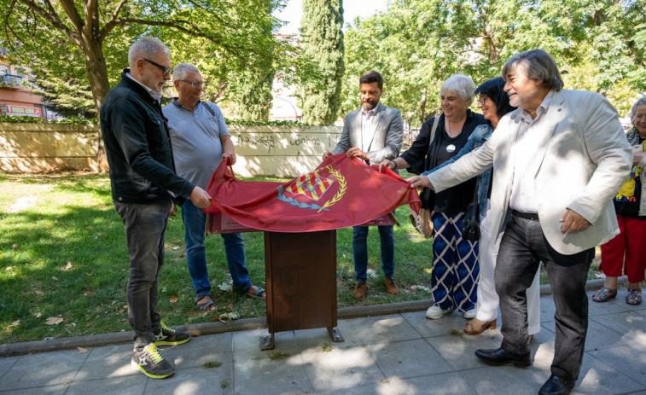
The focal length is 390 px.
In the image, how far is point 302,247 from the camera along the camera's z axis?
3.19m

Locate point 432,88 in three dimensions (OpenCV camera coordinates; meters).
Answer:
(7.30, -7.30, 25.97)

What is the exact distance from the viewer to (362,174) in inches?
136

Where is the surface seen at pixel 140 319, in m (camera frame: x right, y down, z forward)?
(-1.41, 0.94, 2.99)

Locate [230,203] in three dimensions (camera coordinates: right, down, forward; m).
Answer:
(-0.77, 0.05, 3.26)

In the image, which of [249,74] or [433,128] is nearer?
[433,128]

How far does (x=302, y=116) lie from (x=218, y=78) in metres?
7.55

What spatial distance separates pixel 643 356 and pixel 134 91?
444 cm

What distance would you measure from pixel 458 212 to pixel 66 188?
9.75 meters

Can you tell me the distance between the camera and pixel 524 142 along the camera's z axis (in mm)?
2635

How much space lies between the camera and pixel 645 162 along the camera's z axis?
3711 millimetres

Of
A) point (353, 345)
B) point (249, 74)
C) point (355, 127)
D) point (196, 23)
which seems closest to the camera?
point (353, 345)

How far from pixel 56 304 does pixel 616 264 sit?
19.6 ft

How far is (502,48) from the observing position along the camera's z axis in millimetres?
18281

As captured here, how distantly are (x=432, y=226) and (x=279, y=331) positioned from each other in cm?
175

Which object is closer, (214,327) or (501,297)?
(501,297)

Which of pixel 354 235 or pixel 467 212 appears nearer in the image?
pixel 467 212

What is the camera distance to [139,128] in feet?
8.82

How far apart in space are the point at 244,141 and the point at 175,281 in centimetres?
1001

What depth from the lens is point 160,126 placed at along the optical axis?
114 inches

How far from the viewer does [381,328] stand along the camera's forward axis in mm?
3666

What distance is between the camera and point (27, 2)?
10070 mm

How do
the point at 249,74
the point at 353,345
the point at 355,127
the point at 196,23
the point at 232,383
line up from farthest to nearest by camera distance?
1. the point at 249,74
2. the point at 196,23
3. the point at 355,127
4. the point at 353,345
5. the point at 232,383
